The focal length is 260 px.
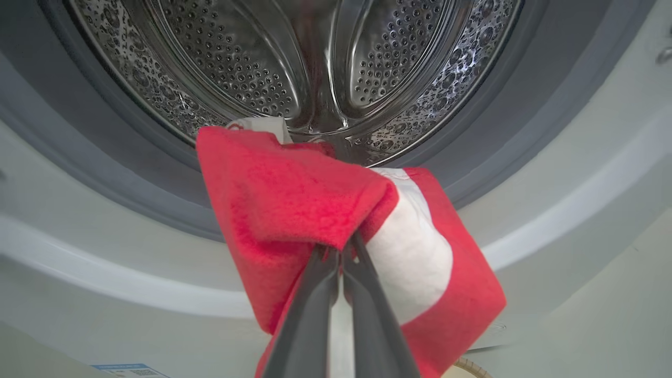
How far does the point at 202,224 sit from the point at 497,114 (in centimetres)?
21.3

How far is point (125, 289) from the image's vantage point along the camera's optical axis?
19.5 centimetres

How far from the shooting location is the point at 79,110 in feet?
0.460

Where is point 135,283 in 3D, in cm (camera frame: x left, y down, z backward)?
(16.2, 6.7, -20.0)

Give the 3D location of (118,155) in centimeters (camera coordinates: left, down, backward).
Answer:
(13.1, -2.6, -14.9)

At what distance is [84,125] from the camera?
0.461ft

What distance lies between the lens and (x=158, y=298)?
0.206 meters

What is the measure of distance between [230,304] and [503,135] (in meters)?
0.247

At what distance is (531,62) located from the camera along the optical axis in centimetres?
14.2

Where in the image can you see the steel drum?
(294, 56)

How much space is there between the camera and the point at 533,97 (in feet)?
0.468

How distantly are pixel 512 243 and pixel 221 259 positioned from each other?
0.233 m

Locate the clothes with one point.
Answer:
(294, 205)

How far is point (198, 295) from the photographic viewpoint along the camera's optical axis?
0.219 metres

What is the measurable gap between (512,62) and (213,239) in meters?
0.232

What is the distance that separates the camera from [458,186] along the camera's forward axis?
0.603ft
